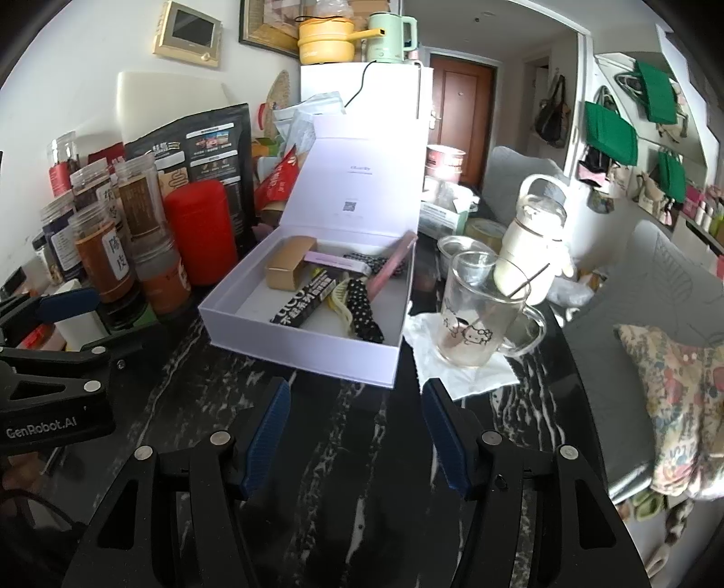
- Distance of the gold carton at x=290, y=265 from camera < 78 cm?
- yep
- What's the camera depth reading for the red canister at x=202, y=231? Roughly is fine. Reply in plain English.
- The depth is 34 cm.
- Tell me how far into the scene the pink stick at x=392, y=267 sits, measured from the camera. Roughly is fine. Reply in plain English.
- The pink stick at x=392, y=267 sits about 37 cm away.
- How far does the black labelled strip at x=301, y=305 lie from the point of view of this shot? Roughly is fine. Reply in plain English.
- It's roughly 32 cm from the lens.
- What is the Euclidean distance between the open white box at x=290, y=337 and the white bottle at x=530, y=244? Roughly is fine. Reply in plain English.
- Estimated: 33 cm.
- What's the 3D distance the point at x=292, y=441 to the black labelled strip at x=301, y=305? Roughly is fine. Reply in plain English.
- I get 15 cm.
- From where this photo was taken, how far away is the white bottle at x=530, y=244? Roughly is fine. Reply in plain English.
- 32 cm from the camera.
